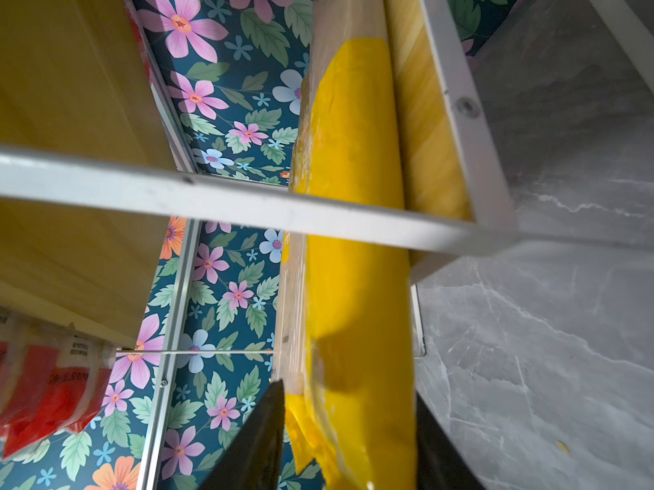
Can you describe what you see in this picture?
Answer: A long yellow item with clear wrapping extends up from between two dark gripper fingers, among metal bars and wooden panels, with a red plastic package at the left.
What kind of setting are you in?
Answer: I'm at a metal-framed wooden structure, with a dark floral-patterned surface and a grey marble-look surface.
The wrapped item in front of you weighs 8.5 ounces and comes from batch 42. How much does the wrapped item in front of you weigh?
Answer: 8.5 ounces
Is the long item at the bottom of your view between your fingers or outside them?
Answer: Between
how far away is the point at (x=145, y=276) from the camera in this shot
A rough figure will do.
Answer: 29cm
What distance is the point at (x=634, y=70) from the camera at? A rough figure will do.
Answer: 16cm
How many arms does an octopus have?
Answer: Eight arms
